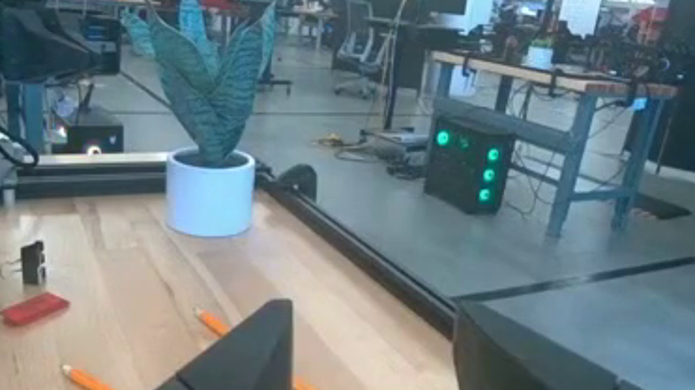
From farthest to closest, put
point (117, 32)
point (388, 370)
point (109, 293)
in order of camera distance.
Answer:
point (117, 32) > point (109, 293) > point (388, 370)

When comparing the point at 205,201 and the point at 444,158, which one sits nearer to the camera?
the point at 205,201

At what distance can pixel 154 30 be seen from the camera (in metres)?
0.588

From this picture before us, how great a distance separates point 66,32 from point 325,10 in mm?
4566

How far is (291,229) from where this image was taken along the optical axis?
2.308 feet

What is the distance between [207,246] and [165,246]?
0.137 ft

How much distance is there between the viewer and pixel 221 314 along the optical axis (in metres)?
0.497

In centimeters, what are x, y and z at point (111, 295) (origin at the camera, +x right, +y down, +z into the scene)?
(-20.1, 8.5, 50.3)

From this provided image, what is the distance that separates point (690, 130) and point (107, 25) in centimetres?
490.5

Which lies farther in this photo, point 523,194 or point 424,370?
point 523,194

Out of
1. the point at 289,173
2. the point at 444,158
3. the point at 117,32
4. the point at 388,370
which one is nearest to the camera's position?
the point at 388,370

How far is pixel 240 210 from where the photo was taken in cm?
66.3

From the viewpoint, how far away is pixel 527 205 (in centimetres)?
404.8

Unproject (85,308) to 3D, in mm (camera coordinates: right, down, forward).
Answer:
(-212, 91, 477)

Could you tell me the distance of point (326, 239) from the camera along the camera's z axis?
0.686 metres

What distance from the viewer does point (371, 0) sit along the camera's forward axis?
4.731 metres

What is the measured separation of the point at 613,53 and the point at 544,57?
432 millimetres

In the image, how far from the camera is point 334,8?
192.81 inches

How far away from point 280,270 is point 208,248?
8.3cm

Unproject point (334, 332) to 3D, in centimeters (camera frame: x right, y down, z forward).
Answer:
(-1.1, 11.3, 49.4)

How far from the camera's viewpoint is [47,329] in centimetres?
44.0

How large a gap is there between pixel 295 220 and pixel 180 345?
0.306 meters

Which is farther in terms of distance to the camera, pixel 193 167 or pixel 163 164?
pixel 163 164
